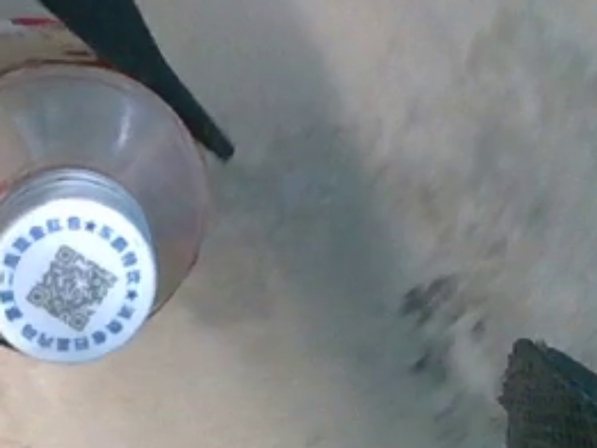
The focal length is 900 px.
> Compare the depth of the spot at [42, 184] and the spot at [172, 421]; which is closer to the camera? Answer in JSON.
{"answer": "spot at [42, 184]"}
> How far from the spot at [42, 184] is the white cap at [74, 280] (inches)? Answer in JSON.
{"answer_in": 0.7}
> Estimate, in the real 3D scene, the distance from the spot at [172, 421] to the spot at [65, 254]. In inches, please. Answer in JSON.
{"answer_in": 9.6}
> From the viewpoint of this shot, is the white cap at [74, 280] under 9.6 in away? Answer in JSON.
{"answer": true}
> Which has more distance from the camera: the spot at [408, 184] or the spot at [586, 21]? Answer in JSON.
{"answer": "spot at [586, 21]"}
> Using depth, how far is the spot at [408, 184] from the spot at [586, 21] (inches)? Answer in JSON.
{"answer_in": 6.2}
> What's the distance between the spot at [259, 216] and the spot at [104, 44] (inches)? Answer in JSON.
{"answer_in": 9.3}
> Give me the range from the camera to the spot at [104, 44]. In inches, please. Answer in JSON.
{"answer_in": 7.2}
